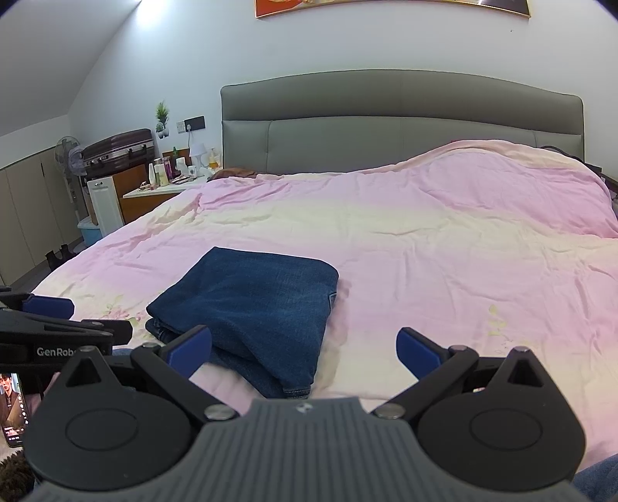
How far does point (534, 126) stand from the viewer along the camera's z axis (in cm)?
91.9

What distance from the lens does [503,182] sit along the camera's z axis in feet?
2.563

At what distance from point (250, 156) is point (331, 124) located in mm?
460

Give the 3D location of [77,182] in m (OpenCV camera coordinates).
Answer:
(-2.417, -0.817, 2.252)

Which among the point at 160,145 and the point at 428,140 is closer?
the point at 428,140

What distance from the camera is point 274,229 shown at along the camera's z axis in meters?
0.750

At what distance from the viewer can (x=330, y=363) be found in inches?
14.28

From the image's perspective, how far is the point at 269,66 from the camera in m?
1.373

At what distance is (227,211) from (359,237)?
0.444 meters

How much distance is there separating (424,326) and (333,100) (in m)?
1.206

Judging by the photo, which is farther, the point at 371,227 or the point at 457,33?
the point at 457,33

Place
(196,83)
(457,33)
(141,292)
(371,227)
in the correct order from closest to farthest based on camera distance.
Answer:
(141,292), (371,227), (457,33), (196,83)

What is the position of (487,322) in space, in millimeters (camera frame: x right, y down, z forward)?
(283, 98, 387)

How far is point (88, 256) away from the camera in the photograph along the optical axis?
2.199ft

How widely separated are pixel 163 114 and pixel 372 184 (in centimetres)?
172.3

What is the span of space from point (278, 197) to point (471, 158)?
0.714 meters

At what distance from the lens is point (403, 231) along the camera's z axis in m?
0.668

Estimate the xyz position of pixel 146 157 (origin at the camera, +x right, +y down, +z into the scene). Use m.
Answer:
(-1.203, -0.765, 1.832)

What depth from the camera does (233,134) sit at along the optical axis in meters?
1.464

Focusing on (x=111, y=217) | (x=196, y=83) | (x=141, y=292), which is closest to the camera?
(x=141, y=292)

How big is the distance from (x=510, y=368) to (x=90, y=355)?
5.15 inches

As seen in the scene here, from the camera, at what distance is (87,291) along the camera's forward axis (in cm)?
52.9

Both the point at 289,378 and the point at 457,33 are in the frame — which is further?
the point at 457,33
